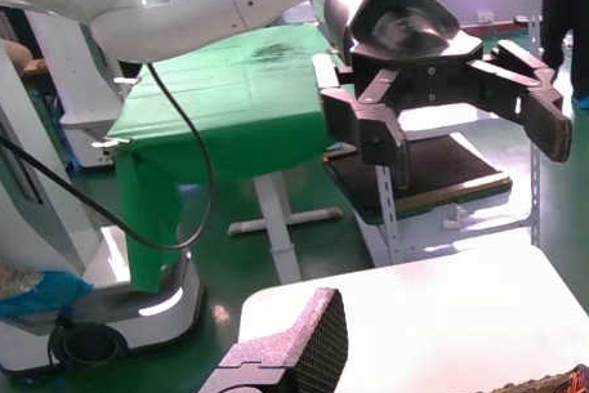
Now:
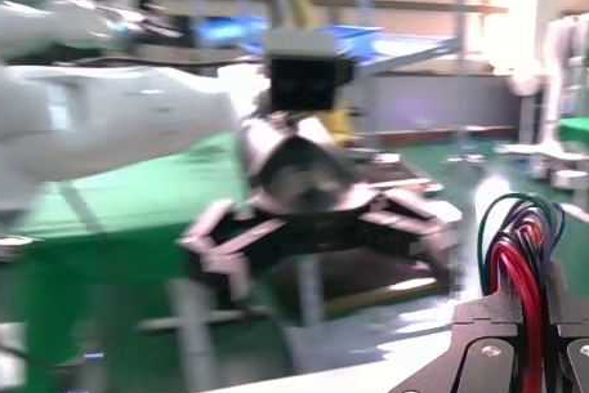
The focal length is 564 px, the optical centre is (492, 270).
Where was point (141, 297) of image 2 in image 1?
[226, 199]
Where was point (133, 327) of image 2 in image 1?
[223, 229]
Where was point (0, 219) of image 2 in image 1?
[88, 131]
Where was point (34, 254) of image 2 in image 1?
[129, 156]
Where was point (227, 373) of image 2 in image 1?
[308, 272]
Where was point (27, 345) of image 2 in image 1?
[128, 247]
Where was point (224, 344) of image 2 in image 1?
[303, 245]
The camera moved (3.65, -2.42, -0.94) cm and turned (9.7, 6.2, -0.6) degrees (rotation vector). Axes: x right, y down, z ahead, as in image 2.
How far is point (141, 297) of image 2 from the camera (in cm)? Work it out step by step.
Match in image 1: (226, 199)
Lens distortion: small
With the camera's turn undone = (226, 199) rotated by (-9.7, -6.2, 0.6) degrees = (150, 290)
Parallax in x = 150 - 141 = 9 px, too small to triangulate
Depth by eye: about 273.2 cm
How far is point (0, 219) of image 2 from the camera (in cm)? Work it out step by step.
Match in image 1: (88, 131)
Lens distortion: too large to triangulate
Depth by eye: about 302.3 cm
